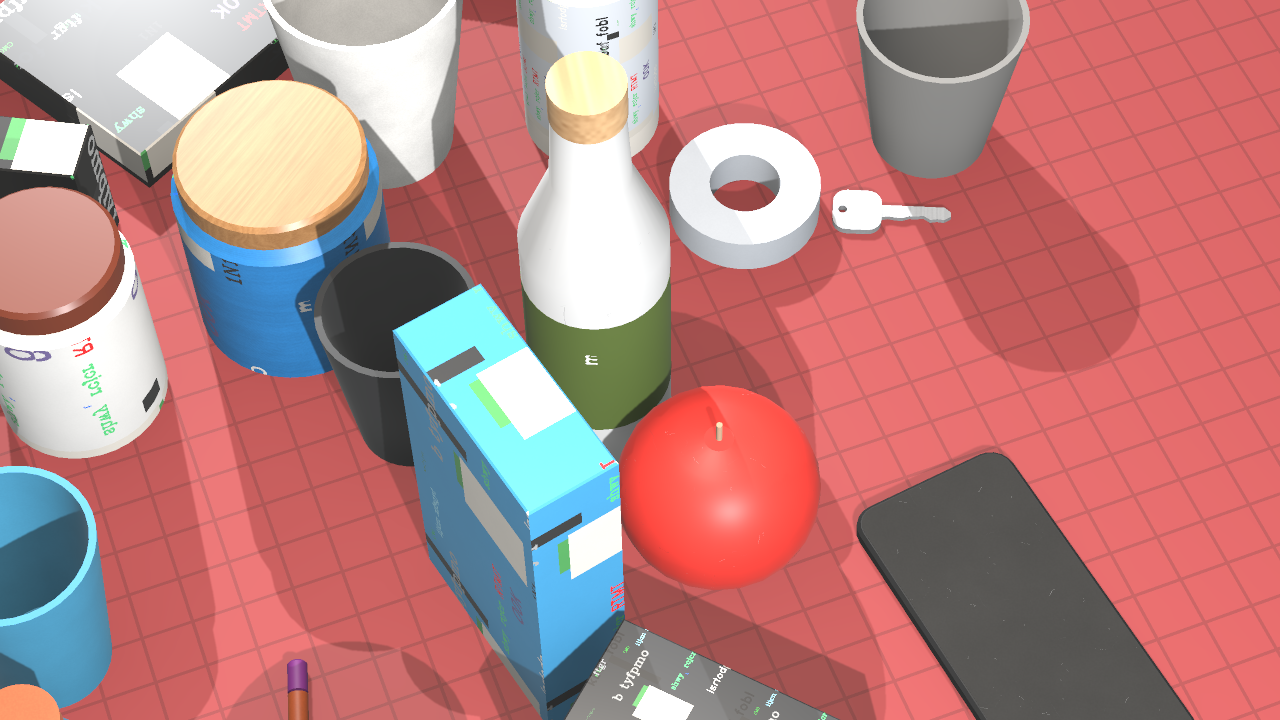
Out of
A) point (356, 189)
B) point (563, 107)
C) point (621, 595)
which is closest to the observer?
point (563, 107)

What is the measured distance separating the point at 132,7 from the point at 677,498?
15.44 inches

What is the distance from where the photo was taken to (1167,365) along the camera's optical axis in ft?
3.871

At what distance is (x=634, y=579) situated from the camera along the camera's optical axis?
1125mm

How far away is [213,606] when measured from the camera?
112.1 cm

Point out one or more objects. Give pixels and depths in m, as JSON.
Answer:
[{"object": "cup", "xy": [939, 46], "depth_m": 1.242}]

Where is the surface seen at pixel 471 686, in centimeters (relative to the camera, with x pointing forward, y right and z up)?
(109.9, -6.9, -13.4)

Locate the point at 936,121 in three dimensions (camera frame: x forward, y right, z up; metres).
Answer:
(1.191, 0.131, 0.106)

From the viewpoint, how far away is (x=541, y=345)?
1.083 metres

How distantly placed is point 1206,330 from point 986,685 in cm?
20.9

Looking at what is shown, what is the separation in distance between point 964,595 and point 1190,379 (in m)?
0.154

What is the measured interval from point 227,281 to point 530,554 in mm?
227

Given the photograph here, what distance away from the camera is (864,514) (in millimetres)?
1132

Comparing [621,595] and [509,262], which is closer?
[621,595]

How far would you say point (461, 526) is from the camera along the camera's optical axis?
104.6 centimetres

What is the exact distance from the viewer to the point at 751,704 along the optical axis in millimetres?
1011

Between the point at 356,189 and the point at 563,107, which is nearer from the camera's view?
the point at 563,107

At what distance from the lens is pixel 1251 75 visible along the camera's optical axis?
126.8 cm
